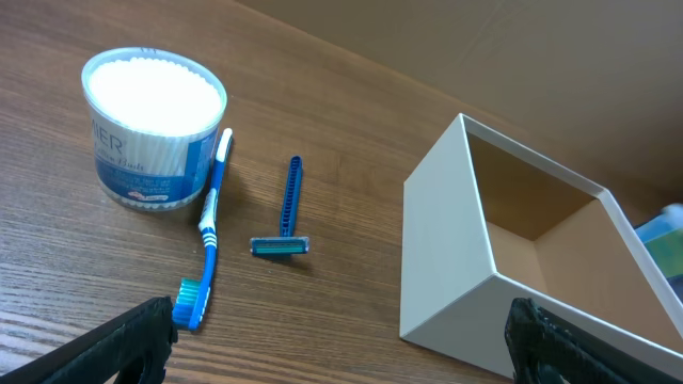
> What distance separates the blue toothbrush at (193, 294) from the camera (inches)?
8.5 inches
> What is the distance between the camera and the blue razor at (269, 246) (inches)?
10.1 inches
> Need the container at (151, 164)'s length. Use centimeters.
11.0 centimeters
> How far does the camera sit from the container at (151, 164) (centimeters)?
21.3 centimeters
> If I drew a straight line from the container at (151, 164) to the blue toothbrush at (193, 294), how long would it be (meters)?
0.085 meters
